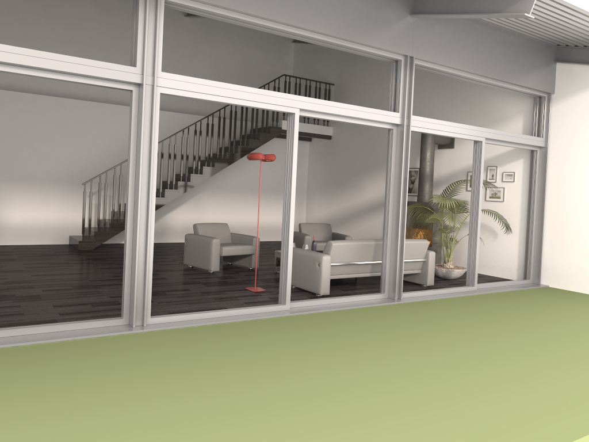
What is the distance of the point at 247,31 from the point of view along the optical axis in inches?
542

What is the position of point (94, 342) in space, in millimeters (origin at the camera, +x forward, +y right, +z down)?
(4194, -1645, 1159)

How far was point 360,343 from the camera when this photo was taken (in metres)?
4.53

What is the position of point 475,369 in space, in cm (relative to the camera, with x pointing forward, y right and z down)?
(398, 141, 131)

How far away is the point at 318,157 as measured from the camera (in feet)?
44.1

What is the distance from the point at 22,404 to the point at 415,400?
2.39 meters

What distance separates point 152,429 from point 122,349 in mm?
1436

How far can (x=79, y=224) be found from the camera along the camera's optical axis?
35.1ft

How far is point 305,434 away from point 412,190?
27.3 ft

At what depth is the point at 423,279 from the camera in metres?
7.54

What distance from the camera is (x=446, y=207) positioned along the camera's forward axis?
26.7 feet

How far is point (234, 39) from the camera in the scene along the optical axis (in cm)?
1357

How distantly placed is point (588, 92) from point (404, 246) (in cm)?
398

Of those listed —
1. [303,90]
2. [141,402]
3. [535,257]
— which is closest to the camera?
[141,402]

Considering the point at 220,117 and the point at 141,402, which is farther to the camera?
the point at 220,117

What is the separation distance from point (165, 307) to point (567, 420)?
12.8ft

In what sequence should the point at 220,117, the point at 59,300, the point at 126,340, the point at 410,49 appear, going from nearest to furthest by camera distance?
the point at 126,340 < the point at 59,300 < the point at 410,49 < the point at 220,117

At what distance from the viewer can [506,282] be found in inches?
310

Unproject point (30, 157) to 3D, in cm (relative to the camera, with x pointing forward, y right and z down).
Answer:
(1014, -524, -86)

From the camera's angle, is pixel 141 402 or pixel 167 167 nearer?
pixel 141 402

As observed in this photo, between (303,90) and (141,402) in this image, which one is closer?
(141,402)

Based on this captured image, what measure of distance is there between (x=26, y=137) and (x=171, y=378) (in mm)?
8338

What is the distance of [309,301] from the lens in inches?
229
